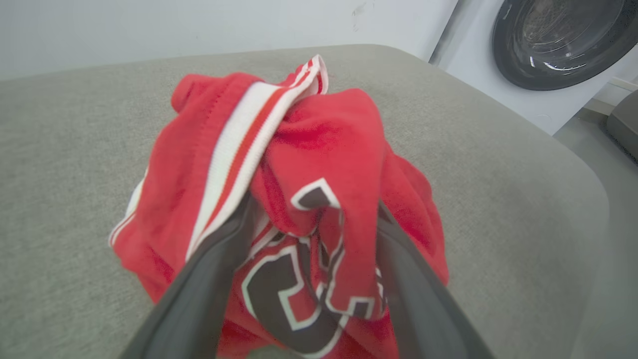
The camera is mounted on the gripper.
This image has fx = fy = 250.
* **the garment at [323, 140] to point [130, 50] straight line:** 21 inches.
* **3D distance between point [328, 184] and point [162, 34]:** 21 inches.
